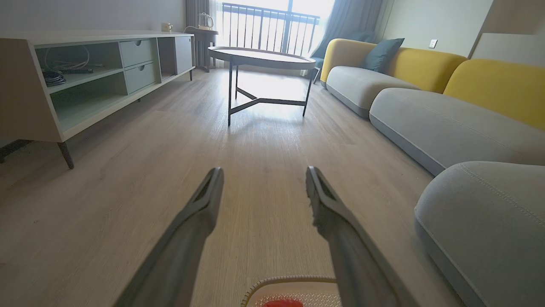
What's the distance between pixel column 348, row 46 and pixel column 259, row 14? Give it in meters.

About 1.514 m apart.

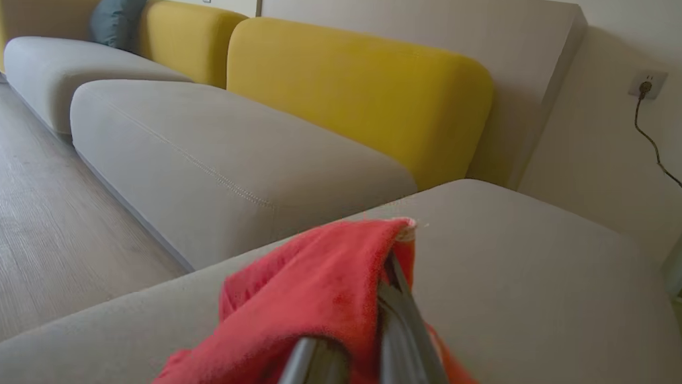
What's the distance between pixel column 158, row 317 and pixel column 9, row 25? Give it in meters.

About 2.359 m apart.

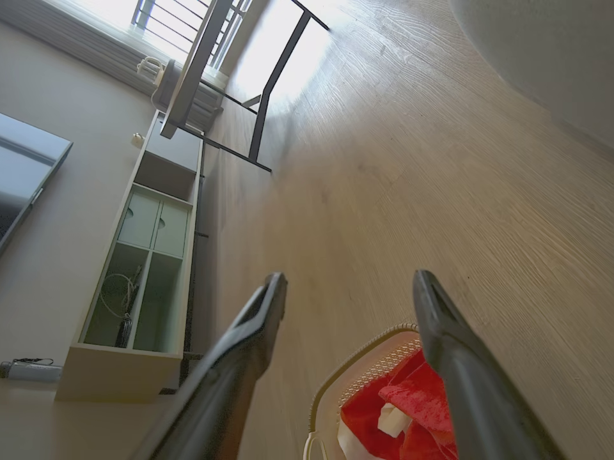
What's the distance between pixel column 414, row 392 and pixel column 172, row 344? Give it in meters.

About 1.159 m apart.

